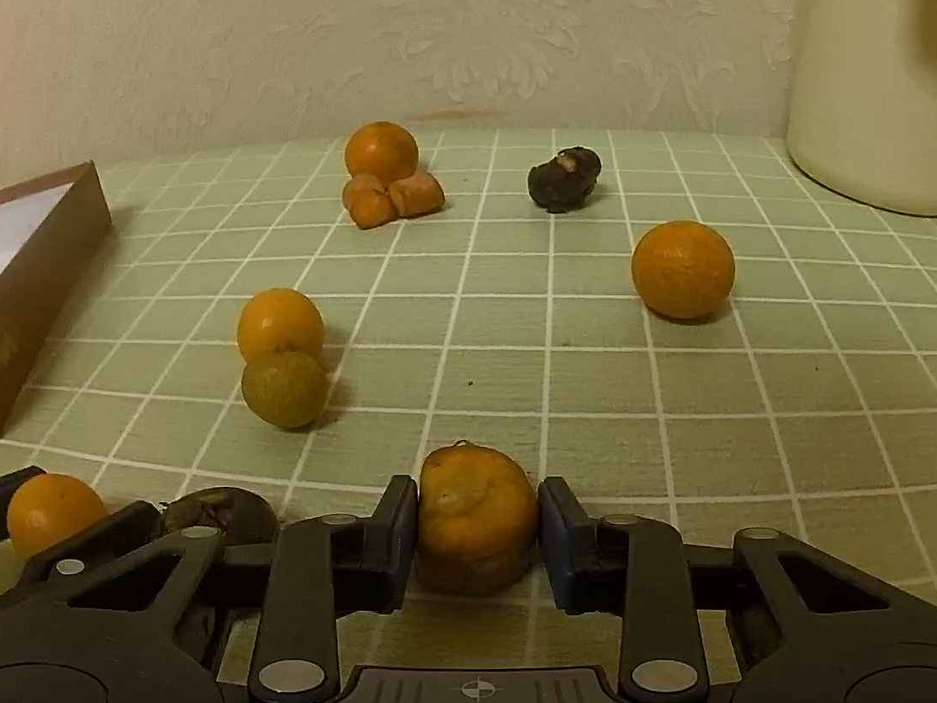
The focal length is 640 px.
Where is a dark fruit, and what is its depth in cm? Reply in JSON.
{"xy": [564, 179], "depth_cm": 30.7}
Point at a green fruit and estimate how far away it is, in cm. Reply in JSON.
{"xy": [282, 391], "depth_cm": 19.3}
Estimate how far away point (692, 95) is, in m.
0.421
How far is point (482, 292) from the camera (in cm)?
26.6
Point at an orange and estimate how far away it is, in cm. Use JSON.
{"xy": [278, 324], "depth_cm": 21.2}
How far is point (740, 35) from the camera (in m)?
0.387
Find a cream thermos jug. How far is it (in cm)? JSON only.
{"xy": [896, 6], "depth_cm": 24.3}
